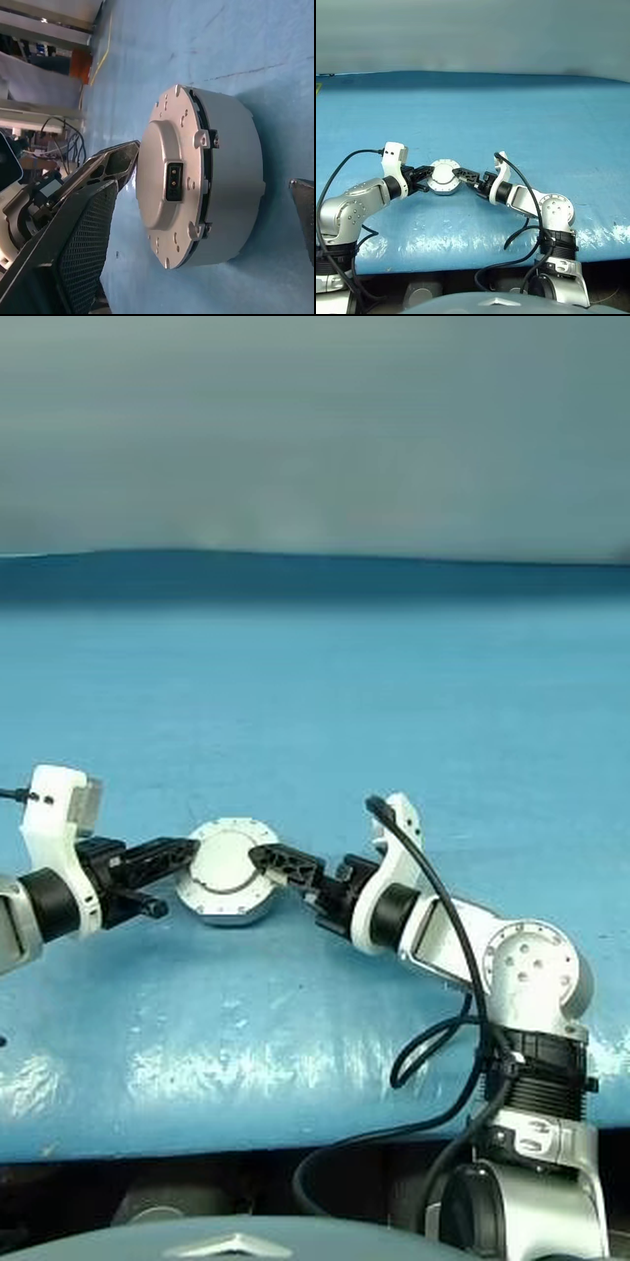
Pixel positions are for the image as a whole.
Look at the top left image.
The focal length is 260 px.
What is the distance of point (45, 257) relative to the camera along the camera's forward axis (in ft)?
0.204

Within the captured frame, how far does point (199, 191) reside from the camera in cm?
10.1

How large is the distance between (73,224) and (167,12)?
262mm

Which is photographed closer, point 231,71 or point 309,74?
point 309,74

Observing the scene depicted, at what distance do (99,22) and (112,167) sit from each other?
70.5cm

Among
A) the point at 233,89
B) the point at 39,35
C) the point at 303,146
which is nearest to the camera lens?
the point at 303,146

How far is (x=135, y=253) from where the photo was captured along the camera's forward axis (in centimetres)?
29.9

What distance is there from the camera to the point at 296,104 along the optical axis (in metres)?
0.116

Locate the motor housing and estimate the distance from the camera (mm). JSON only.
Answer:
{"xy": [233, 177], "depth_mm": 103}

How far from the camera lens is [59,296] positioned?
0.206 ft

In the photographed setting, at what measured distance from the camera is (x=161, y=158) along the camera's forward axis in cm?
11.9

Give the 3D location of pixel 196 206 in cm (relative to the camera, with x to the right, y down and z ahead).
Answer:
(1.6, 2.0, 10.2)

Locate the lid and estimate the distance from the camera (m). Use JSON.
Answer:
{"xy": [164, 173], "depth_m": 0.113}

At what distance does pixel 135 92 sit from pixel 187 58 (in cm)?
14.5

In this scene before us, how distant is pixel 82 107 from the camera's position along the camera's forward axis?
37.90 inches

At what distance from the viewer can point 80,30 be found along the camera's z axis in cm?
82.7

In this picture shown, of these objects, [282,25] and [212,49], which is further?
[212,49]

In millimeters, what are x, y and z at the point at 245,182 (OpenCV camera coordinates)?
(36, 11, 104)

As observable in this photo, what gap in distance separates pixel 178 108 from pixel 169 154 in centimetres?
2.3
